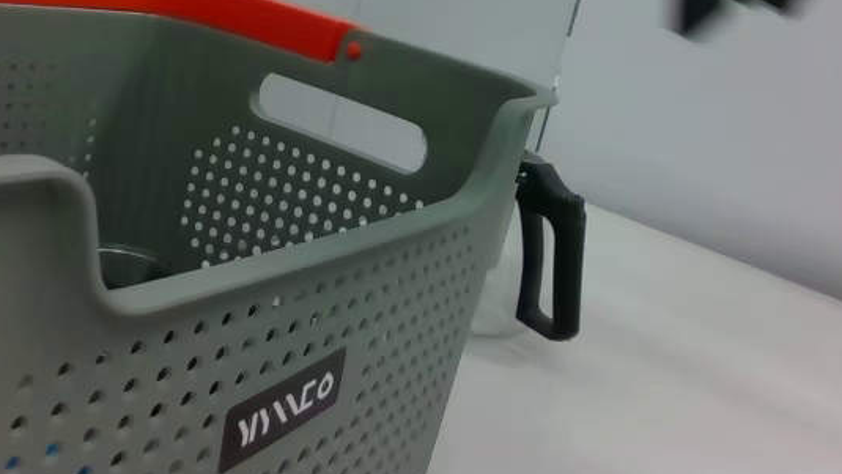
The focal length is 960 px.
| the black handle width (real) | 40 millimetres |
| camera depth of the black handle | 596 millimetres |
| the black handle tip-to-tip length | 110 millimetres |
